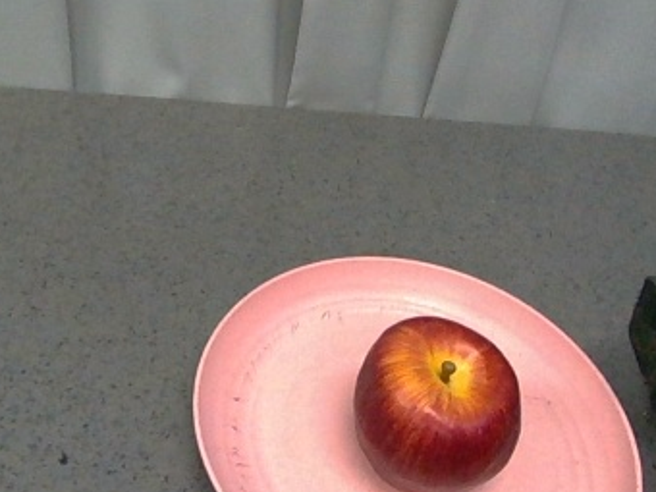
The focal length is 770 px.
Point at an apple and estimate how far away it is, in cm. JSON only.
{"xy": [437, 392], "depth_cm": 34.8}
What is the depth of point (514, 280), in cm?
53.0
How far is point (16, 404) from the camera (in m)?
0.420
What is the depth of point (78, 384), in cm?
43.4
